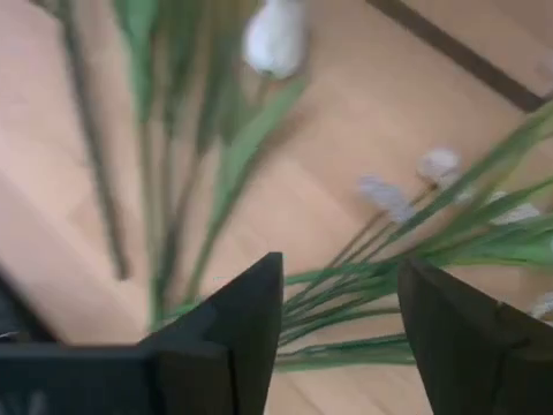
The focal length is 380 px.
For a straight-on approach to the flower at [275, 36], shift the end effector 26 millimetres left and 70 millimetres up.
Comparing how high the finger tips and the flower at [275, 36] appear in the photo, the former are lower.
